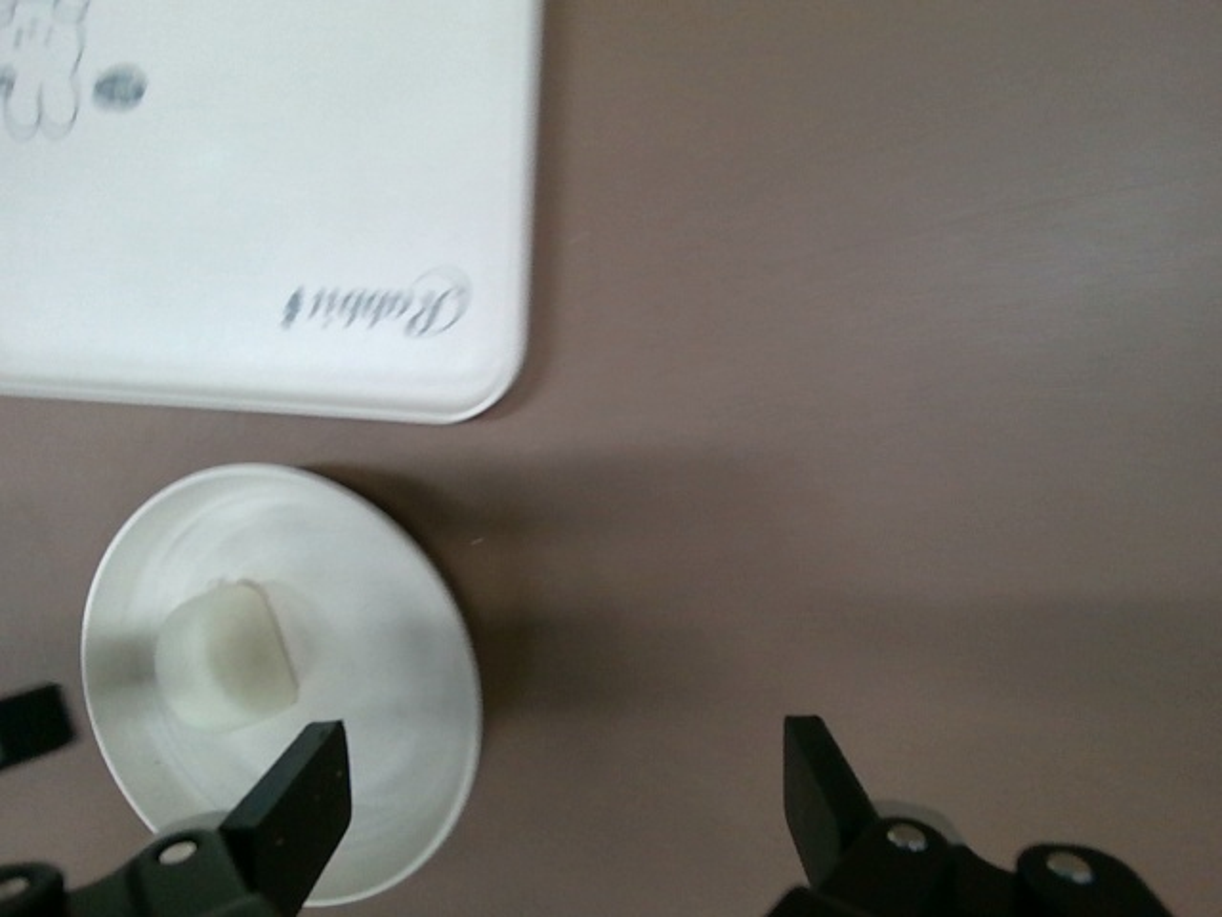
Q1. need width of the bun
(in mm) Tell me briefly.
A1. Somewhere near 58 millimetres.

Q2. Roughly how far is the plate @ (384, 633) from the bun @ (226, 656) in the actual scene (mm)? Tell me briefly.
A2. The distance is about 70 millimetres.

